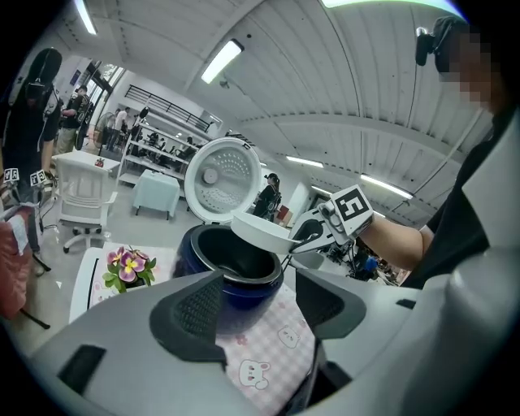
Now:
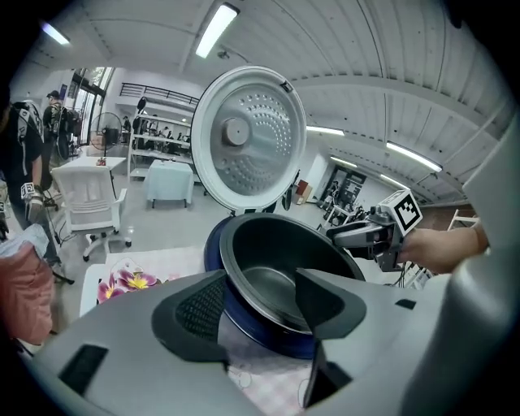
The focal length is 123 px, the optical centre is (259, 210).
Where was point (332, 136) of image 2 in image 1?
[313, 168]
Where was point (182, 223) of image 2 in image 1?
[162, 234]
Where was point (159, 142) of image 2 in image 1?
[152, 152]
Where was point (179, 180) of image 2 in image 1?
[166, 193]
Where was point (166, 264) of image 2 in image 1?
[151, 256]
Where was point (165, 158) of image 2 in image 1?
[155, 169]
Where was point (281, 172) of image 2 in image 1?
[241, 199]
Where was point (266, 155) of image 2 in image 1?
[230, 188]
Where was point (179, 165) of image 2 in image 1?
[168, 178]
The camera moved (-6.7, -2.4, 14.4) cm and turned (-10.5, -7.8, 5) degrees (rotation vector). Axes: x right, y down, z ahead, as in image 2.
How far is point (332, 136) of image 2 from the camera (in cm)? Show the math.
Match in image 1: (313, 168)
Lens distortion: too large to triangulate
Estimated depth: about 323.0 cm
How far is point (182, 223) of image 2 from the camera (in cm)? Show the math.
Match in image 1: (162, 234)
Lens distortion: too large to triangulate
Estimated depth: about 157.4 cm
